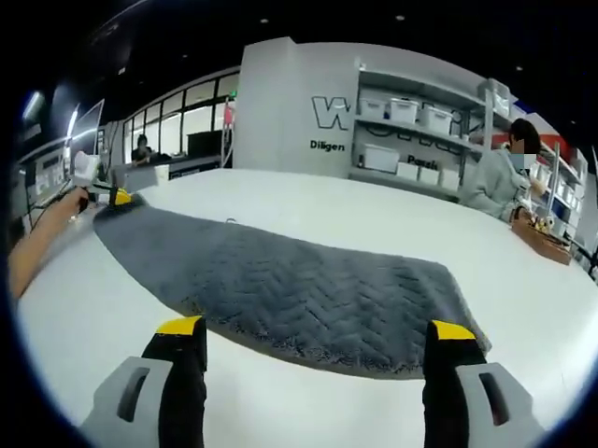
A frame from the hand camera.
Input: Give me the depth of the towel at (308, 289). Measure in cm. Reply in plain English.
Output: The range from the camera to the towel at (308, 289) is 19.1 cm.
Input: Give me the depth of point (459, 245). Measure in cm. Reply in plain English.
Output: The range from the camera to point (459, 245) is 34.6 cm.
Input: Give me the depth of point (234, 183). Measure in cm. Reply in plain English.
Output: The range from the camera to point (234, 183) is 68.6 cm.
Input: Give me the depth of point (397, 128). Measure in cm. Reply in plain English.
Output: The range from the camera to point (397, 128) is 205.1 cm.
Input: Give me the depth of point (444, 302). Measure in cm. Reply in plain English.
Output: The range from the camera to point (444, 302) is 16.4 cm.
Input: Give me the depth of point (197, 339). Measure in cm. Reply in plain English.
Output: The range from the camera to point (197, 339) is 7.6 cm.
